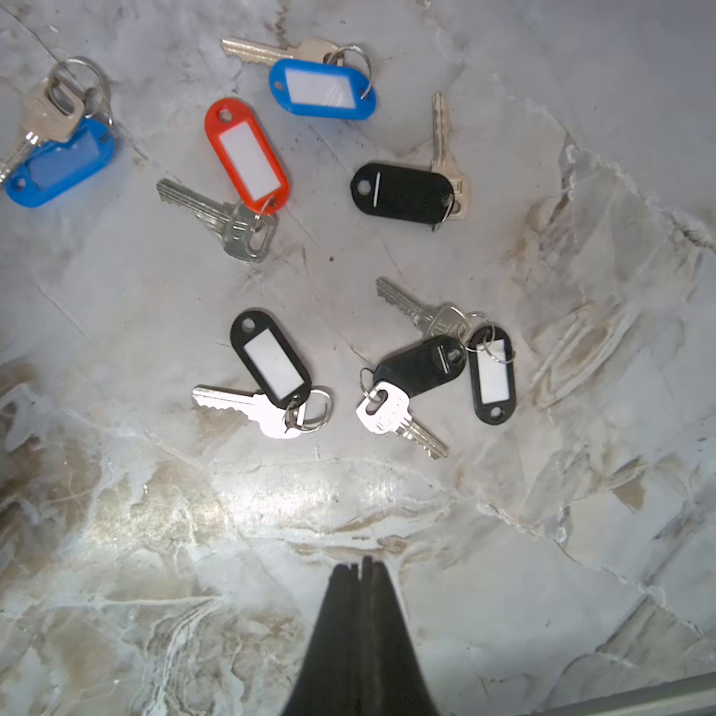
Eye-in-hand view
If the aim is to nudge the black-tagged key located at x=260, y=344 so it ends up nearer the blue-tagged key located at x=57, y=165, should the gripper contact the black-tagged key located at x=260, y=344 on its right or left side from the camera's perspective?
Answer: right
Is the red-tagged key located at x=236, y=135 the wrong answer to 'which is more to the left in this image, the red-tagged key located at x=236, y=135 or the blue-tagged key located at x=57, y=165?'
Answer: yes
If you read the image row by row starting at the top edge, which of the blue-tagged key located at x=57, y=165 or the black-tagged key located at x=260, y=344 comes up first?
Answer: the blue-tagged key
